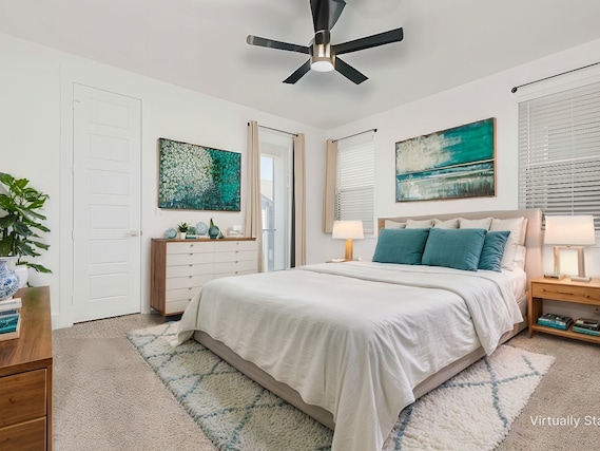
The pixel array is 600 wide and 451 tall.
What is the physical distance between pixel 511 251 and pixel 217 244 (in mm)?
3139

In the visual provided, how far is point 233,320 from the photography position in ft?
6.89

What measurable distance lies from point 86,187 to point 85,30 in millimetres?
1467

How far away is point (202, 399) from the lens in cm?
181

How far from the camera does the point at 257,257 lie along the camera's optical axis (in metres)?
4.26

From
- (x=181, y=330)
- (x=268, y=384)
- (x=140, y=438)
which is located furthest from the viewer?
(x=181, y=330)

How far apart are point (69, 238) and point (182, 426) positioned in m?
2.53

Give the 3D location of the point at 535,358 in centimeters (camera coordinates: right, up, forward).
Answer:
(177, -100, 226)

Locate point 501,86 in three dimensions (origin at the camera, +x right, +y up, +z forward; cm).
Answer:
(225, 155, 337)

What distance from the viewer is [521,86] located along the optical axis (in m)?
3.20

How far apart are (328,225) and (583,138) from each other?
3.39 m

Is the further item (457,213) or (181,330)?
(457,213)

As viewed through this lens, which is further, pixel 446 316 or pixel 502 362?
pixel 502 362

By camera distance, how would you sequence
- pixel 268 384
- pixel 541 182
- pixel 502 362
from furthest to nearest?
pixel 541 182, pixel 502 362, pixel 268 384

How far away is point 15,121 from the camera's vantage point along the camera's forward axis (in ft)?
9.90

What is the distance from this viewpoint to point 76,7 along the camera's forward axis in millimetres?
2592

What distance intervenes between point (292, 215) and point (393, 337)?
383 cm

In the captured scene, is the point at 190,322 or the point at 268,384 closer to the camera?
the point at 268,384

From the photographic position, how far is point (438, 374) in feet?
5.77

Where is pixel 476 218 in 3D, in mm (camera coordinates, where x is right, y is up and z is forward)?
(1983, 82, 3411)

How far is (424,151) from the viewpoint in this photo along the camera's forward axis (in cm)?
404

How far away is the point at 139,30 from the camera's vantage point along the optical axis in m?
2.86

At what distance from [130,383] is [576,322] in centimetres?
352
